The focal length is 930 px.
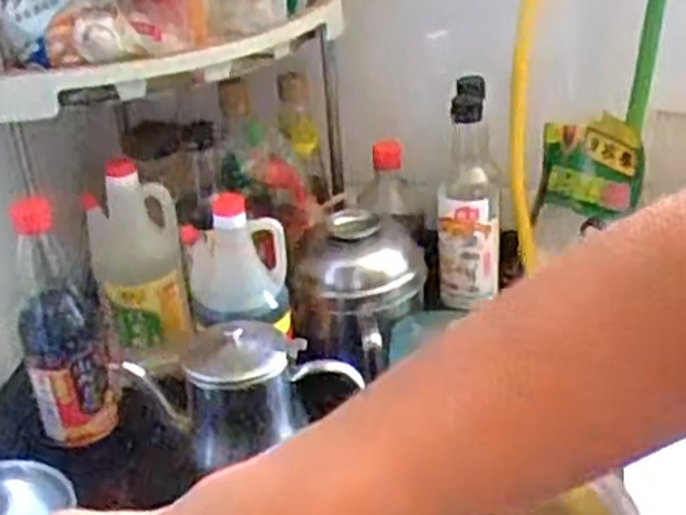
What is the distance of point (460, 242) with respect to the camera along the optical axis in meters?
0.97

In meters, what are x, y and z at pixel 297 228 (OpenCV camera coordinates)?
(-0.050, -0.031, 1.001)

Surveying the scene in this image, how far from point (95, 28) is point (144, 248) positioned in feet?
0.75

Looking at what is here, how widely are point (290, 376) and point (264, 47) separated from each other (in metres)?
0.32

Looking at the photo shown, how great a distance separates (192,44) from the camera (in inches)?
34.27

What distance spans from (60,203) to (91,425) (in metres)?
0.21

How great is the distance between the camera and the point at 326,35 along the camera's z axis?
3.116 feet

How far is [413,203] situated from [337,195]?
8.6 cm

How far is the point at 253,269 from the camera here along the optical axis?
83.4 cm

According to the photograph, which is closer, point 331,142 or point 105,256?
point 105,256

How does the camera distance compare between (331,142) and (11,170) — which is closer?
(11,170)

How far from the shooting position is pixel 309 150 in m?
1.02

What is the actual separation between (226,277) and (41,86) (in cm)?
22.7

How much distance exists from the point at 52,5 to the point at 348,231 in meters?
0.34

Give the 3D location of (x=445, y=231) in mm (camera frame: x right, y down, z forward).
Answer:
(107, -27, 971)

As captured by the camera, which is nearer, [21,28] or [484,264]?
[21,28]

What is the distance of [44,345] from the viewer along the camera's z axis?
31.66 inches

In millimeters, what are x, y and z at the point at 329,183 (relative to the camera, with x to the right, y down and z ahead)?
(-15, -82, 1031)

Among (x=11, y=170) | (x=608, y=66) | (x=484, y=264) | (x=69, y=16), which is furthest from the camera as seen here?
(x=608, y=66)

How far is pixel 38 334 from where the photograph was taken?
0.80 metres

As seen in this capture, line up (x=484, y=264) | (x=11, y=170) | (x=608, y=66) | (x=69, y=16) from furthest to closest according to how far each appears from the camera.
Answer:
(x=608, y=66), (x=484, y=264), (x=11, y=170), (x=69, y=16)

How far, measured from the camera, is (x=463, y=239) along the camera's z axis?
0.96m

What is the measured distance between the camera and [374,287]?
88.3 centimetres
